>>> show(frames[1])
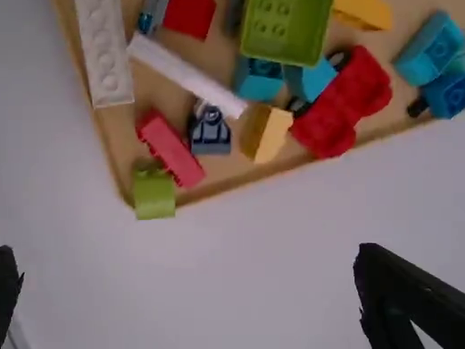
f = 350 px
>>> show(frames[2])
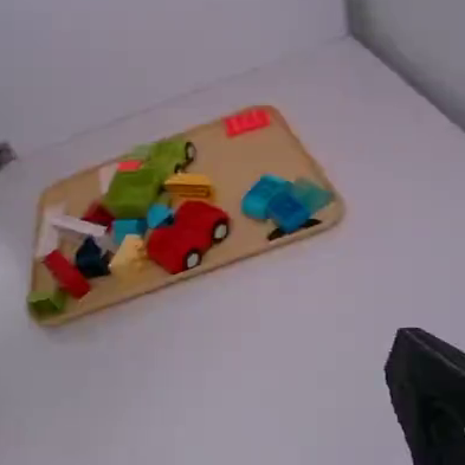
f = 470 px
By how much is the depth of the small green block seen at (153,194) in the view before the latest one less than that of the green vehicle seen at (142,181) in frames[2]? 0.326 meters
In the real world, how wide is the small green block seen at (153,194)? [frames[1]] 0.034 meters
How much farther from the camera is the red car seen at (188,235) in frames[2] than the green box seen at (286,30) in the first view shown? 0.257 meters
